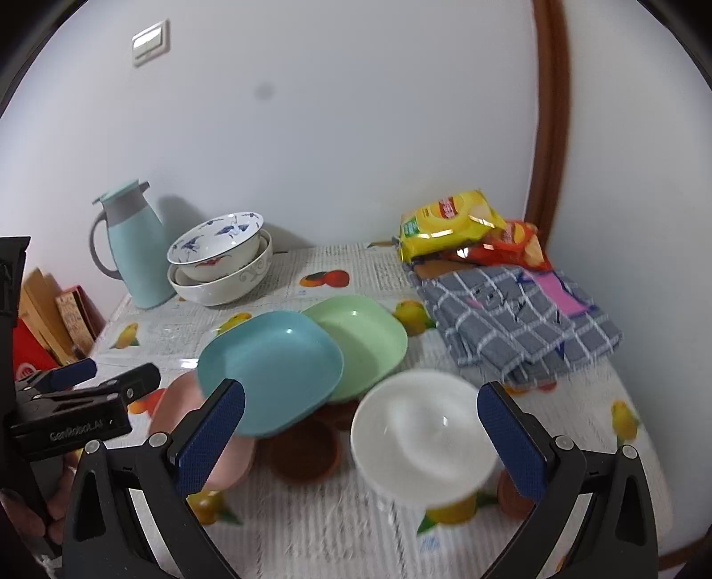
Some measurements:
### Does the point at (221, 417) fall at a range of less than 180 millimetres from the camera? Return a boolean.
true

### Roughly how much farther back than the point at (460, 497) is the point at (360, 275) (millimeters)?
311 millimetres

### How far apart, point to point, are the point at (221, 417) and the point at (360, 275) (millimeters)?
391 millimetres

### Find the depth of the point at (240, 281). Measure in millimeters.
374 millimetres

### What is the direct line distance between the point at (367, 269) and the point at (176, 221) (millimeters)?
422 millimetres

